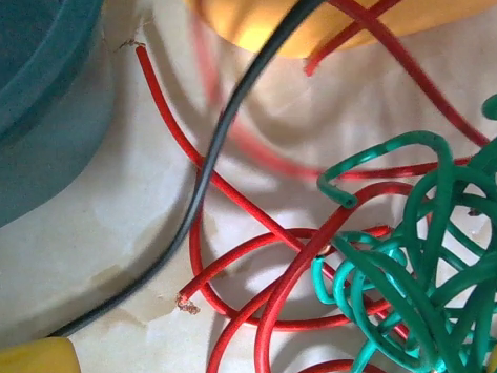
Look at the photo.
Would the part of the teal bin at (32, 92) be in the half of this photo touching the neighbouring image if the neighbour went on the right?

no

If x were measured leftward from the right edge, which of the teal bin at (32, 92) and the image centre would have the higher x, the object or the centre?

the object

